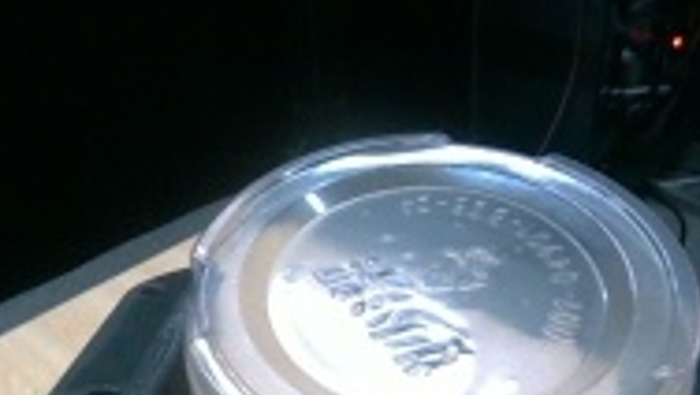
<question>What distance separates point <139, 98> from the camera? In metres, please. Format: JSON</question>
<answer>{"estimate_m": 1.28}</answer>
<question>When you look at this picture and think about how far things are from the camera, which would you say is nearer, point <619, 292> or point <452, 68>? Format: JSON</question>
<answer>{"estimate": "point <619, 292>"}</answer>
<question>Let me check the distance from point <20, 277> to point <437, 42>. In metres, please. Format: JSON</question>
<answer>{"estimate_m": 0.84}</answer>
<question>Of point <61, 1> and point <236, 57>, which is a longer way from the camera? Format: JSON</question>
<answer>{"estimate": "point <236, 57>"}</answer>
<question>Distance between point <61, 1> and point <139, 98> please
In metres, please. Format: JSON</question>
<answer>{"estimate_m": 0.20}</answer>
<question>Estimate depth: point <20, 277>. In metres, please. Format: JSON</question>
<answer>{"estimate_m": 1.21}</answer>
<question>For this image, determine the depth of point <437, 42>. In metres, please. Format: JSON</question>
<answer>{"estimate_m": 1.54}</answer>
